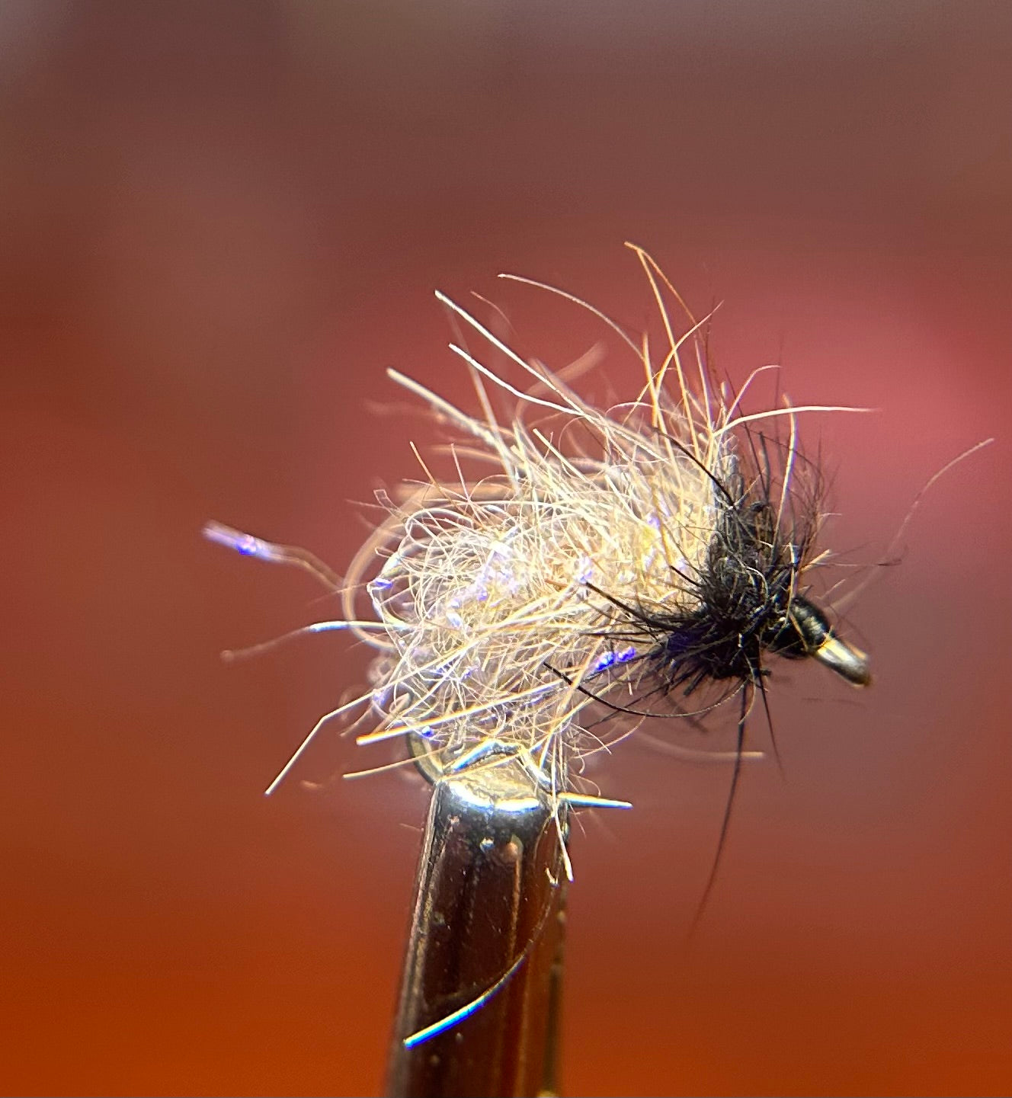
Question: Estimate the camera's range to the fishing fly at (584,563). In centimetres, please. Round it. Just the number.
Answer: 3

